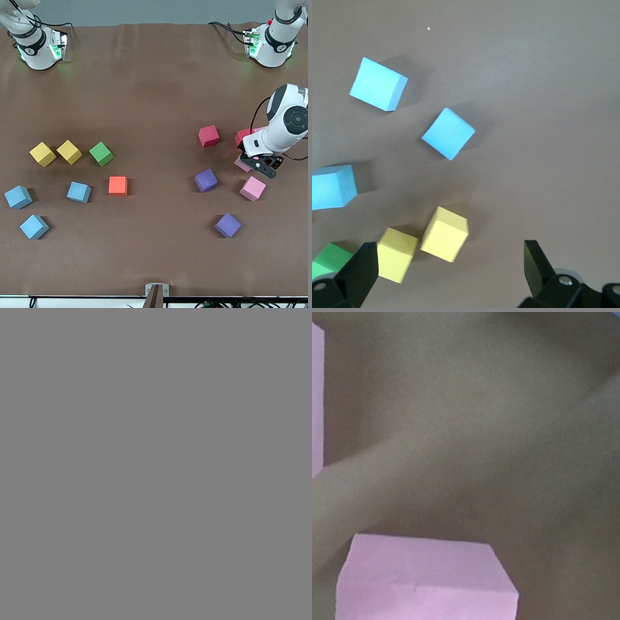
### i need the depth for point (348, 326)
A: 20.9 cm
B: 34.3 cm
A

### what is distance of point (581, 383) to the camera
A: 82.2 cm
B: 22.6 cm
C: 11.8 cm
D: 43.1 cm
B

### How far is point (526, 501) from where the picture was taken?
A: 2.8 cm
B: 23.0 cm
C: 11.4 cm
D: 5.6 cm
B

